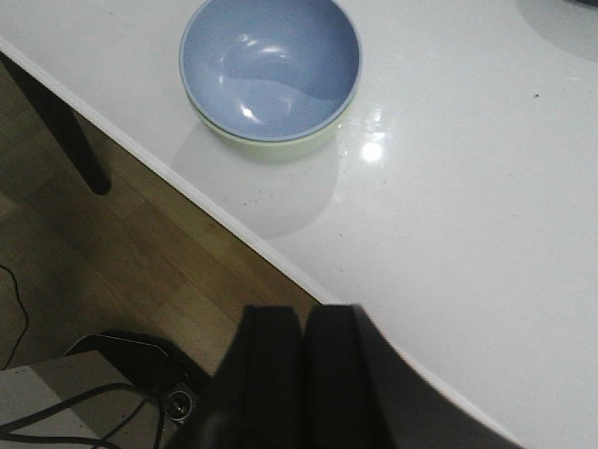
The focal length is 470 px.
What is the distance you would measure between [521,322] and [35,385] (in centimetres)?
63.2

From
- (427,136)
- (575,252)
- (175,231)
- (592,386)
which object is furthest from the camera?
(175,231)

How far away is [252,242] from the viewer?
366 mm

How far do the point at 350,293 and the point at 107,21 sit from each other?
0.356m

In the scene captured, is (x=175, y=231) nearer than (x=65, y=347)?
No

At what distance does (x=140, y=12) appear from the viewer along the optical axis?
463mm

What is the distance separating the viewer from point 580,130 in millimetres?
409

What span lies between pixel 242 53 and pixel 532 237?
0.913 feet

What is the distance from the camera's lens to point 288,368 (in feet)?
0.284

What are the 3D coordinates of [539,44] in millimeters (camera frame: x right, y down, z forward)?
(230, -172, 449)

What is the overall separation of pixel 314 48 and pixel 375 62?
0.078 metres

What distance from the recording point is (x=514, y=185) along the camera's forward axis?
0.386 m

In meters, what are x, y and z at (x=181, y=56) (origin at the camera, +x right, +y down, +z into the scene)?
(-0.087, -0.124, 0.342)

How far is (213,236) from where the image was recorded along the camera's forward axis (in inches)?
46.53

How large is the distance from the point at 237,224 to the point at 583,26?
0.391m

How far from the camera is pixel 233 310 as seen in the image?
3.633 ft

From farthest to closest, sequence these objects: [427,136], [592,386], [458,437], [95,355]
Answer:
[95,355]
[427,136]
[592,386]
[458,437]

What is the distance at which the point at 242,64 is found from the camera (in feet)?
1.298

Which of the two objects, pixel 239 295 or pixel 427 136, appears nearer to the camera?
pixel 427 136

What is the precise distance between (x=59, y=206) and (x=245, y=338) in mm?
1277

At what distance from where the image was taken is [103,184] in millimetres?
1190

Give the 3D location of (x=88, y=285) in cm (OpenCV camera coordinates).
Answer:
(-50.7, 14.7, 113.0)

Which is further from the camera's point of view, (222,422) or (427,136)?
(427,136)
